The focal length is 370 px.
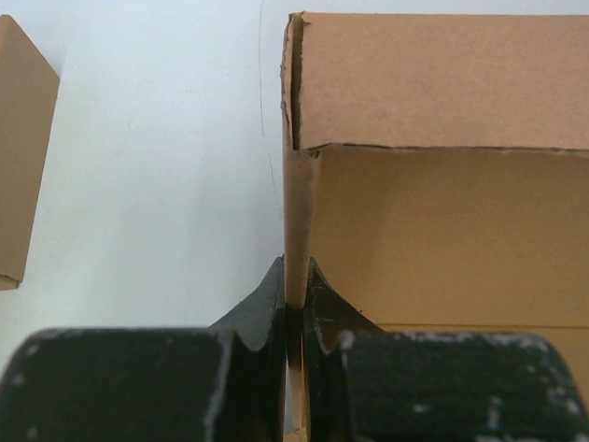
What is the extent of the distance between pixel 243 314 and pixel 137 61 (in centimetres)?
31.8

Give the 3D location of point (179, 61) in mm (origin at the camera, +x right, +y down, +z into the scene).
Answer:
(-103, -143, 328)

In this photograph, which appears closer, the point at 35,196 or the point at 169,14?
the point at 35,196

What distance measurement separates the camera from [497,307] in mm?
194

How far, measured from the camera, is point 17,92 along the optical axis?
10.32 inches

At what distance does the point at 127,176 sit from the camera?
0.279 meters

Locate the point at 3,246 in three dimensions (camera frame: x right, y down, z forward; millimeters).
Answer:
(-186, 16, 232)

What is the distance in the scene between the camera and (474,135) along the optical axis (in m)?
0.068

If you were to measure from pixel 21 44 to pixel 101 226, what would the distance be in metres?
0.150

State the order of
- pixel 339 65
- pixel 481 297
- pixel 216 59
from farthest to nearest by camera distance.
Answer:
pixel 216 59 > pixel 481 297 > pixel 339 65

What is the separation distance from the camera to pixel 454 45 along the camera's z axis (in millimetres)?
83

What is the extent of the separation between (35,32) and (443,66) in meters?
0.408

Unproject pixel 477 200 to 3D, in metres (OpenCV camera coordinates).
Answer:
(0.075, -0.008, 0.148)

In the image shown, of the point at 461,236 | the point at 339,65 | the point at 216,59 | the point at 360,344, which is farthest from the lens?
the point at 216,59

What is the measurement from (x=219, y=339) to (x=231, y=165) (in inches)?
10.10

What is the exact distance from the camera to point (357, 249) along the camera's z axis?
0.167m

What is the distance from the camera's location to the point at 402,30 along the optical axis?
8.5 centimetres

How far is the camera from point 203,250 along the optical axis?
254 millimetres

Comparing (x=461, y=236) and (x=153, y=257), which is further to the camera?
(x=153, y=257)

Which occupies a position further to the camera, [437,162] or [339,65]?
[437,162]

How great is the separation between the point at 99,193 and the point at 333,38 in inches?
9.71

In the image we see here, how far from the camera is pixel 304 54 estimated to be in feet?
0.258

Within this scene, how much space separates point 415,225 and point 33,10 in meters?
0.418
